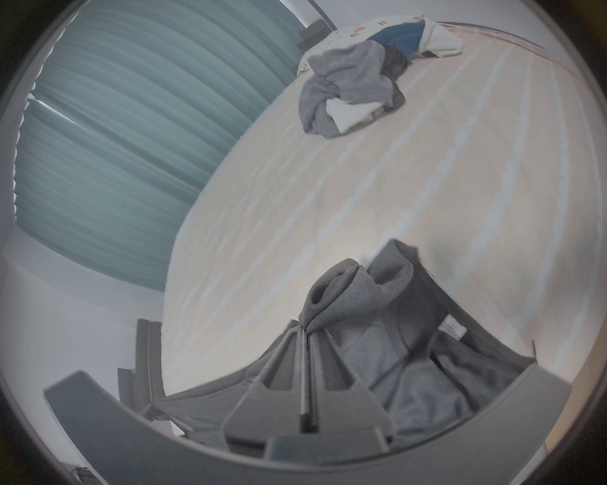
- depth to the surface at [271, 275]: 11 in
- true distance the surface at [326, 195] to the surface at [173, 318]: 33 in
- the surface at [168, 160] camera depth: 40 in
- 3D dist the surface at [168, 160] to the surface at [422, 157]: 64 in
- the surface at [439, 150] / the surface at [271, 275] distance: 12 in
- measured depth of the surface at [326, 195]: 10 in
